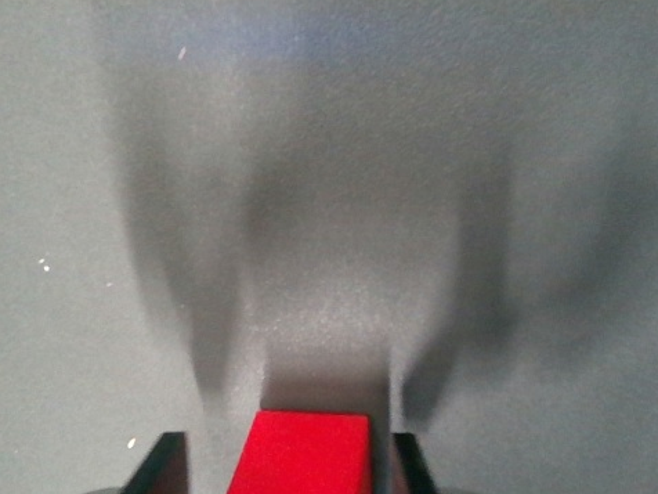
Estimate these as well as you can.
- what is distance between the surface at x=418, y=467 and the surface at x=234, y=61
- 0.108 m
- Camera distance of the surface at x=209, y=204?
- 0.138 m
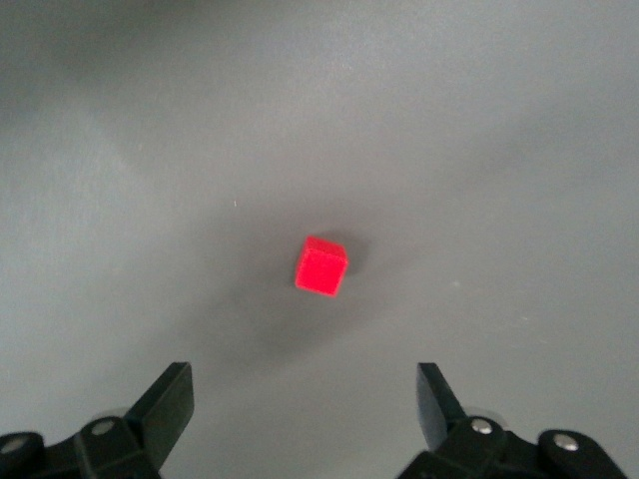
- what is distance between the surface at x=213, y=196 and the surface at x=148, y=56
- 0.116 m
- Camera distance of the surface at x=119, y=437?
- 0.102 m
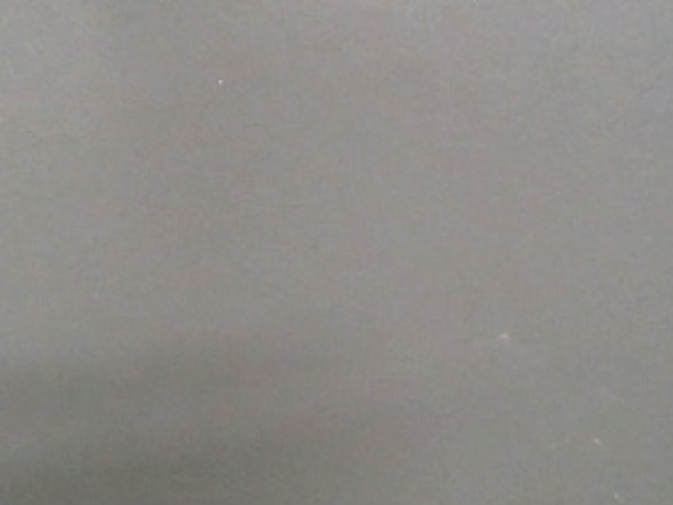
- what is distance between the surface at x=54, y=307 and the surface at x=375, y=277
- 0.189 m
- Camera distance of the surface at x=137, y=455?
- 0.568 m
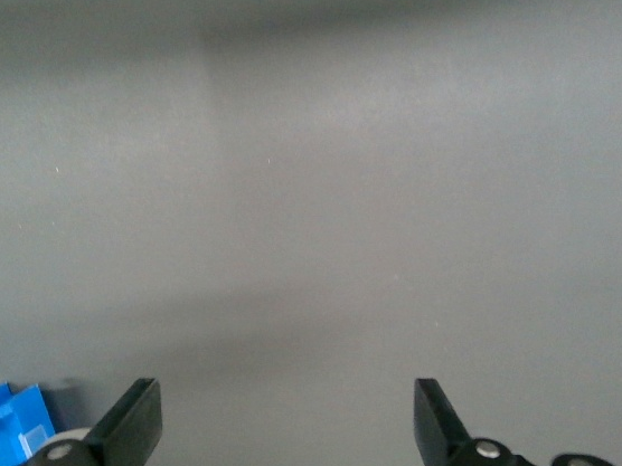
- what is distance between the surface at x=245, y=349 and the surface at x=395, y=376
- 0.208 m
- Camera distance of the surface at x=309, y=446?
- 0.606 m
